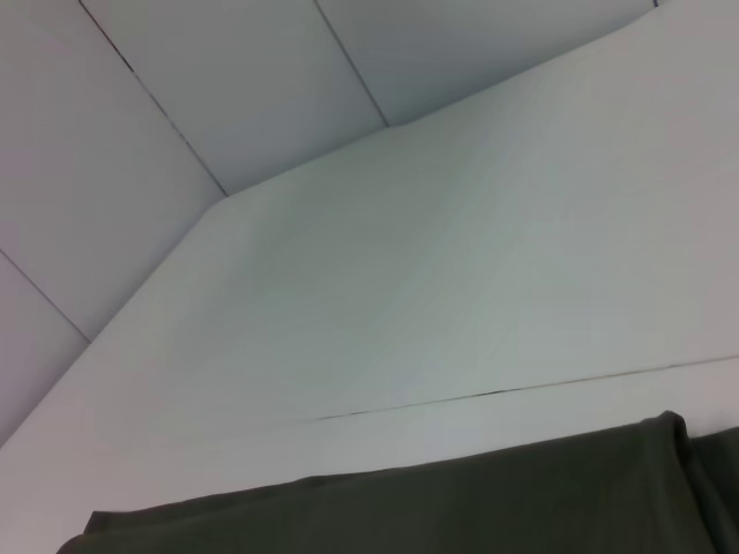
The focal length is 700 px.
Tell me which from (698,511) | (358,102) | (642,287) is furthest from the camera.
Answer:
(358,102)

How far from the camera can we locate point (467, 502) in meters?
0.387

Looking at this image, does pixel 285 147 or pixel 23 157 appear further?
pixel 285 147

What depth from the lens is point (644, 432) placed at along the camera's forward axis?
0.361 metres

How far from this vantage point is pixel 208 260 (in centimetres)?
101.8

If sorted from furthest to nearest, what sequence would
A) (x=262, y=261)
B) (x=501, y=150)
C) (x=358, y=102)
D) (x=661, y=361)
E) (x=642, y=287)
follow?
1. (x=358, y=102)
2. (x=262, y=261)
3. (x=501, y=150)
4. (x=642, y=287)
5. (x=661, y=361)

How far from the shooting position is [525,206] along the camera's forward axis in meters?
0.625

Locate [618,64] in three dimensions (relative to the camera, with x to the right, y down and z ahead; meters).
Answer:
(0.262, -0.234, 0.762)

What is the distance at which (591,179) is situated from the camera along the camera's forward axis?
60.0 cm

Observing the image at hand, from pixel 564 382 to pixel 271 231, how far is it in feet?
2.010

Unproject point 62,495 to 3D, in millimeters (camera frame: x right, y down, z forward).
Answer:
(-303, 209, 684)

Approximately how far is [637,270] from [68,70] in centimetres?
93.6

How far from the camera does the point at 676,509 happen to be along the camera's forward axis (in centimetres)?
32.1

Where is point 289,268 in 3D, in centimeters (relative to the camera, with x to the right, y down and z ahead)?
(-10.2, -1.4, 82.1)

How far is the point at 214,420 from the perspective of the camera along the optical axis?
0.627 metres

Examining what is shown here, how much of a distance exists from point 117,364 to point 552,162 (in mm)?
585

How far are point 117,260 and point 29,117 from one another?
0.238 meters

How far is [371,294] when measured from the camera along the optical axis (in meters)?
0.652

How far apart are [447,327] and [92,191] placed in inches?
29.39

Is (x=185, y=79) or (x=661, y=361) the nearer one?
(x=661, y=361)

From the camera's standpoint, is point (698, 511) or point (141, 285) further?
point (141, 285)

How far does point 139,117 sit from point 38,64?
0.170 m

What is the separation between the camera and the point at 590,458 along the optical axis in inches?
14.41
